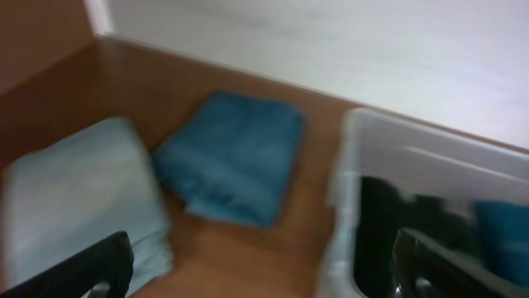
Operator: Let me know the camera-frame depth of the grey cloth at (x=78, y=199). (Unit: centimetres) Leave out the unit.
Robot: 32.9
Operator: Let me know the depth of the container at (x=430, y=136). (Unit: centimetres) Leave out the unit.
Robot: 38.7
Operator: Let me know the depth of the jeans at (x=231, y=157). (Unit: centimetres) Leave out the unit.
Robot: 40.5
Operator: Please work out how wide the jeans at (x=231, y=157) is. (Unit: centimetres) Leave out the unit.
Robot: 20.6
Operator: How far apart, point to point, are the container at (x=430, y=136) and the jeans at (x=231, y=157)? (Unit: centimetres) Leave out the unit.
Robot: 29.2
